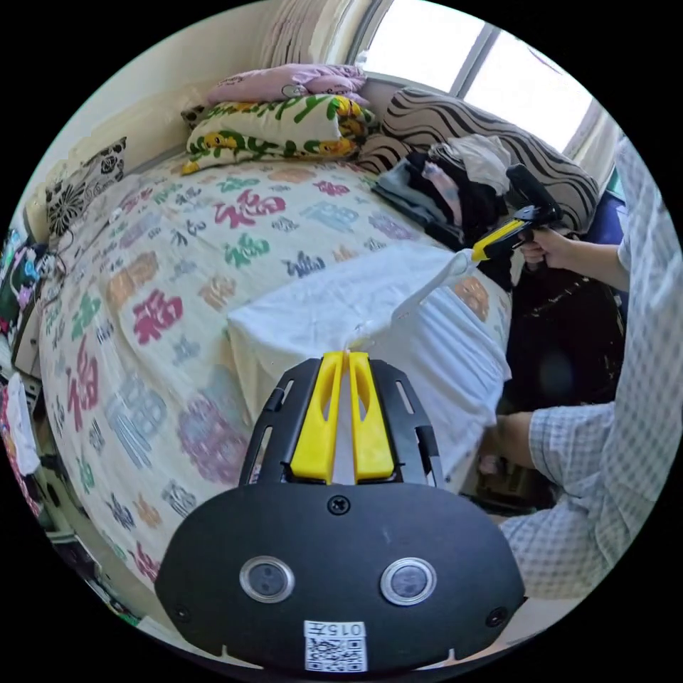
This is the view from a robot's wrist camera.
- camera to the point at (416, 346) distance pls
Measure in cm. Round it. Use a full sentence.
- Looking through the camera, the point at (416, 346) is about 44 cm away.
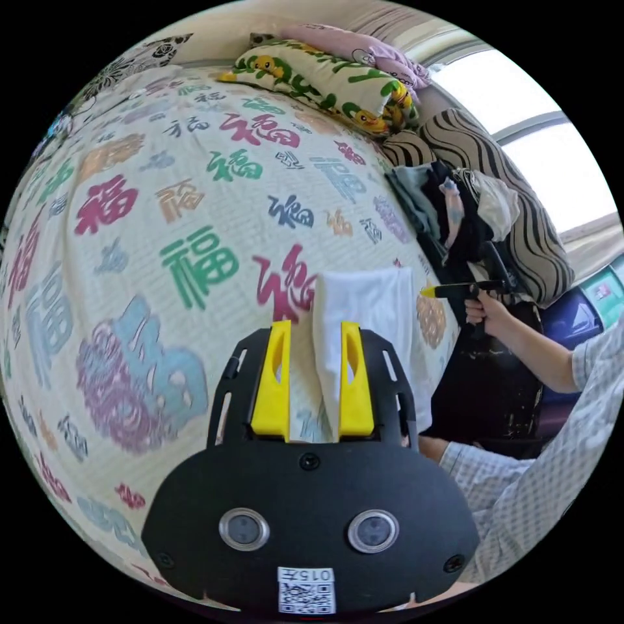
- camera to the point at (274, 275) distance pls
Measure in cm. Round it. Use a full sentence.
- Looking through the camera, the point at (274, 275) is about 29 cm away.
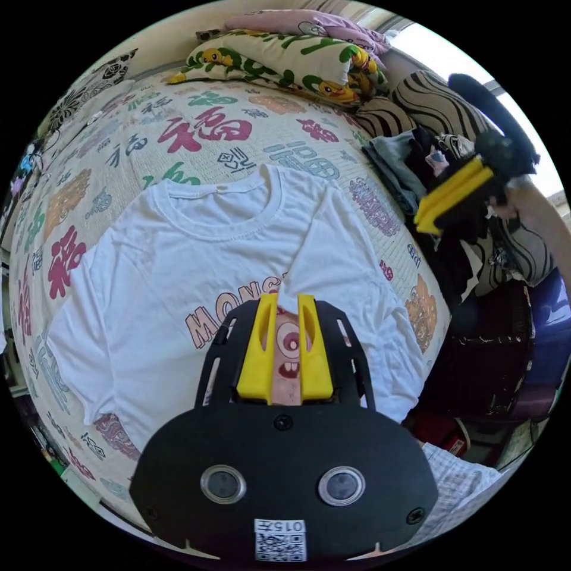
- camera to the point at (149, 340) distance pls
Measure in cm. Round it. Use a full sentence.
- Looking through the camera, the point at (149, 340) is about 19 cm away.
